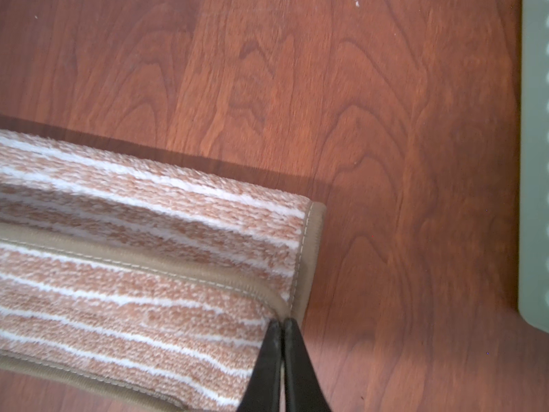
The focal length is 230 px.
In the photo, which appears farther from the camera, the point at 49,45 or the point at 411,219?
the point at 49,45

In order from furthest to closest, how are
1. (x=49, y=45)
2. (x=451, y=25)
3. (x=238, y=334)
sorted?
(x=49, y=45)
(x=451, y=25)
(x=238, y=334)

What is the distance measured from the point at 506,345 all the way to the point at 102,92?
0.28 m

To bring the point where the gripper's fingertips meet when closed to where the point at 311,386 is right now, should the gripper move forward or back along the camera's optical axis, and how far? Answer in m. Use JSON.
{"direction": "back", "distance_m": 0.036}

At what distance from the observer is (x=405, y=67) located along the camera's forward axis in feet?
0.46

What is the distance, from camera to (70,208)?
0.460 ft

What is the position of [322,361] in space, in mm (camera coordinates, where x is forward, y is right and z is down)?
(70, 15, 44)

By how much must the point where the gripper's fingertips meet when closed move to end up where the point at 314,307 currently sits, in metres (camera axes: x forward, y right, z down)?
(0.035, 0.016, 0.004)

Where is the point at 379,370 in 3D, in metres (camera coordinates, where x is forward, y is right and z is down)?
(0.123, 0.058, 0.084)

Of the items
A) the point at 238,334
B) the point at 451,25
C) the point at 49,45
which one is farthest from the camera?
the point at 49,45

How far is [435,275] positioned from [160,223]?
158mm

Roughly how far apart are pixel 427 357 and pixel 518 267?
69 millimetres

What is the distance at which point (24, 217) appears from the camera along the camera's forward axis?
5.37 inches

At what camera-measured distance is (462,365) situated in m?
0.12

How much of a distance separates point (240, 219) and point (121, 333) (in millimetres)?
81

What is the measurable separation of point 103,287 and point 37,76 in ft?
0.50

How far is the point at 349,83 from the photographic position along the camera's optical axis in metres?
0.14

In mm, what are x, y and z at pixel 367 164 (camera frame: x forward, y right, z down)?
(135, 56, -23)

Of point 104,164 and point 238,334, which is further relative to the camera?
point 104,164

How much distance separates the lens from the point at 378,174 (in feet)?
0.44

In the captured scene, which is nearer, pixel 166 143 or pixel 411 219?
pixel 411 219

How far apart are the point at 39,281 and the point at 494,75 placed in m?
0.27

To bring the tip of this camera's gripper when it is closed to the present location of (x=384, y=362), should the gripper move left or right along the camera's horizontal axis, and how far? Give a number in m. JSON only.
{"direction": "right", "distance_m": 0.054}

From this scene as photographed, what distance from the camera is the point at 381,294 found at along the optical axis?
0.13 meters

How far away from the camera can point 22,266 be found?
0.12 m

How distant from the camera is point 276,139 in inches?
5.64

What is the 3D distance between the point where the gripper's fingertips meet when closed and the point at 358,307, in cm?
5.2
